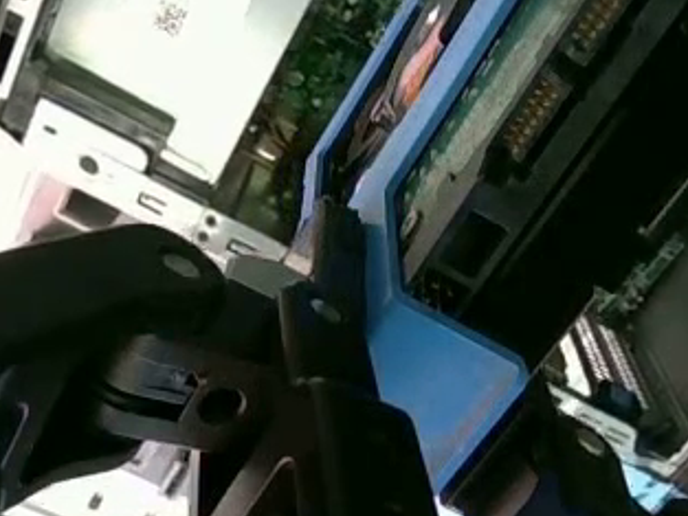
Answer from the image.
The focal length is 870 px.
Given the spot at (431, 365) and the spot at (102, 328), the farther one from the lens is the spot at (431, 365).
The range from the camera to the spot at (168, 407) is 10.8 cm.
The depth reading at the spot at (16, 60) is 31.4 cm.
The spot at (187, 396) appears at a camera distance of 10.8 cm.
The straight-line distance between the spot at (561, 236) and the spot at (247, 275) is 4.8 cm.
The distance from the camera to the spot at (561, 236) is 13.5 cm.
